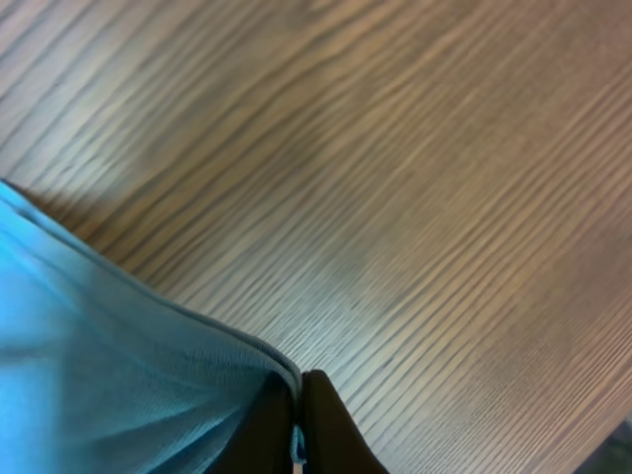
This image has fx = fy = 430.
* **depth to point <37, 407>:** 20 cm
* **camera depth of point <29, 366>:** 20 cm
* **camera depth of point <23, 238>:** 19 cm
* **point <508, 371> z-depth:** 32 cm
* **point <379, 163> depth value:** 24 cm
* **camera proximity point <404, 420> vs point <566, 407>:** Point <404, 420>
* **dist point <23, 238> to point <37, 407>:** 9 cm
